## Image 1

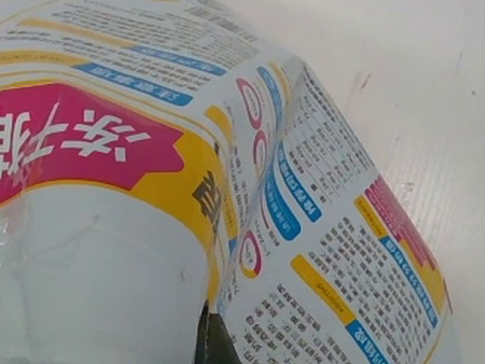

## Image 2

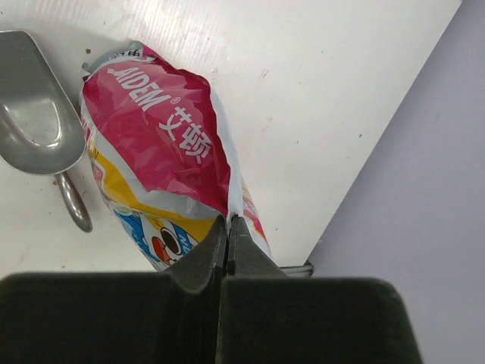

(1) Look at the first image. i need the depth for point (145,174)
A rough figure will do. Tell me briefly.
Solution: 13 cm from the camera.
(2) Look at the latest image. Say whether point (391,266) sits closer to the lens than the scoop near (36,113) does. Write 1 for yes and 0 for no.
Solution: 0
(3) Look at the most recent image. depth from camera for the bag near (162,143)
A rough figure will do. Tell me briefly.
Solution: About 19 cm from the camera.
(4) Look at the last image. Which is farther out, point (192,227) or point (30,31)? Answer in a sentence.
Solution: Point (30,31) sits farther back.
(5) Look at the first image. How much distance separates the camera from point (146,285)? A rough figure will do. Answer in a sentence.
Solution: Its depth is about 11 cm.
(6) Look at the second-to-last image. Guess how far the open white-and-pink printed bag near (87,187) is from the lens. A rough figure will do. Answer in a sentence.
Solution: I'd say 12 cm.
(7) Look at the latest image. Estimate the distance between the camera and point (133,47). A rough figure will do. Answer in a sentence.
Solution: The camera is 33 cm from point (133,47).
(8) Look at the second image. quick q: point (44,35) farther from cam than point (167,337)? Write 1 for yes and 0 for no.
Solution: 1
